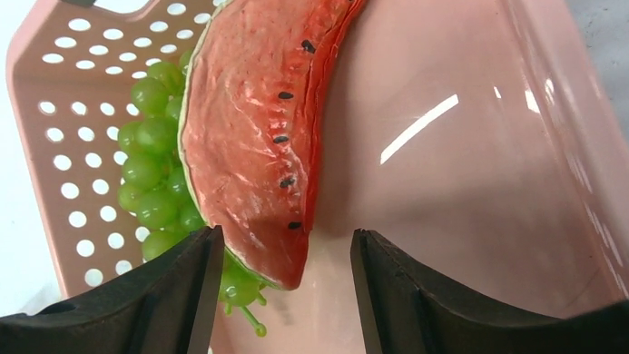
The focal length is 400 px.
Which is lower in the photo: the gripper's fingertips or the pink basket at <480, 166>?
The gripper's fingertips are lower in the photo.
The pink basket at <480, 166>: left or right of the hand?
That's right.
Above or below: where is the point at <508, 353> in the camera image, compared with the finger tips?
The point at <508, 353> appears below the finger tips in the camera image.
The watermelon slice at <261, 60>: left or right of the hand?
That's left.
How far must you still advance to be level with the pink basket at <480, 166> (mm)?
Around 20 mm to go.
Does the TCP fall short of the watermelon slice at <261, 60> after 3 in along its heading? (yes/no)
no
